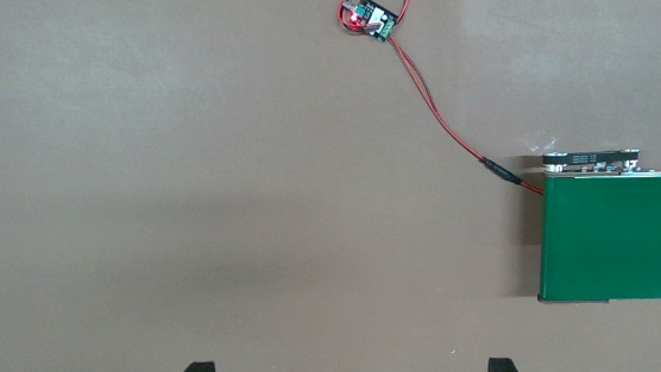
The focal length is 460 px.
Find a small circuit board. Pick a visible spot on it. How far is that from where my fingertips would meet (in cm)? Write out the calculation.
Where the fingertips would meet: pixel (355, 370), depth ≈ 16.4 cm
Small circuit board: pixel (378, 21), depth ≈ 54.9 cm
Ahead = object depth - fingertip depth = 54.9 - 16.4 = 38.5 cm
Right of the fingertips ≈ 0.4 cm
Down from the fingertips ≈ -27.1 cm
Straight-line distance = √(ahead² + right² + down²) = √(38.5² + 0.4² + (-27.1)²) = 47.1 cm
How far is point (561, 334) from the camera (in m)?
0.630
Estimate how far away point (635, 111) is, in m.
0.575
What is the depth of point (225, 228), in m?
0.606
